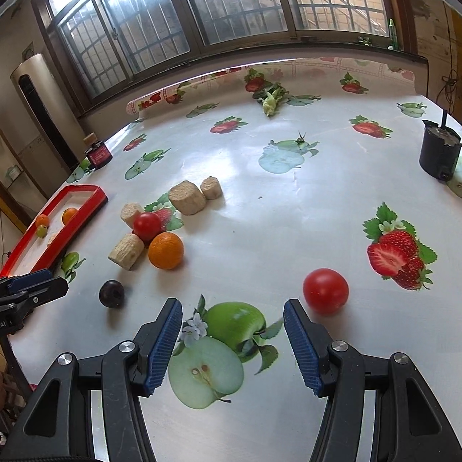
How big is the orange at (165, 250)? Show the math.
Real span ≈ 3.5 cm
Endpoints: (161, 269), (170, 232)
Span in pixels = √((170 − 161)² + (269 − 232)²) = 38 px
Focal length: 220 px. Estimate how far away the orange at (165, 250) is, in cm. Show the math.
Distance = focal length × real span ÷ span in pixels = 220 × 3.5 ÷ 38 = 20.3 cm
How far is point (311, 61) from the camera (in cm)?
41.0
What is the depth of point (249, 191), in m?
0.251
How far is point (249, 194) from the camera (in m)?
0.248
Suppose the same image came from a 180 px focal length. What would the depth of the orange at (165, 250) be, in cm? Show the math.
Distance = focal length × real span ÷ span in pixels = 180 × 3.5 ÷ 38 = 16.6 cm
